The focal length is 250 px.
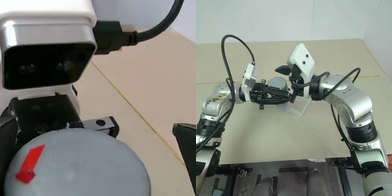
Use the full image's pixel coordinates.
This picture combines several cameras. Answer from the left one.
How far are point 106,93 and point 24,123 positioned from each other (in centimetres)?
37.6

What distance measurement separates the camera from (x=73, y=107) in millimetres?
149

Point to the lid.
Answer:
[78, 175]

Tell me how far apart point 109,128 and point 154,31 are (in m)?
0.066

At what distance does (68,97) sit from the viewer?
6.05 inches

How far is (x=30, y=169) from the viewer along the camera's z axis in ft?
0.263

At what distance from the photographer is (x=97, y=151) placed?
8.9cm

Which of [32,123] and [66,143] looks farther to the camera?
[32,123]

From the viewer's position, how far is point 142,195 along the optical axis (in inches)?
3.11

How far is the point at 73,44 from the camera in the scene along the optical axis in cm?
11.2

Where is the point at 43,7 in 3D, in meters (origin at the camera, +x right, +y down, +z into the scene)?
(-0.024, -0.040, 0.107)

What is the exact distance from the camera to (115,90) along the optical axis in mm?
517

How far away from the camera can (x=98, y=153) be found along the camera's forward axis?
88 mm

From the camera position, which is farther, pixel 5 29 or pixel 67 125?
pixel 67 125

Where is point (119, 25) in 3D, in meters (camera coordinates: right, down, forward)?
(0.012, -0.041, 0.143)

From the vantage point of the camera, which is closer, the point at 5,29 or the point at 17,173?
the point at 17,173
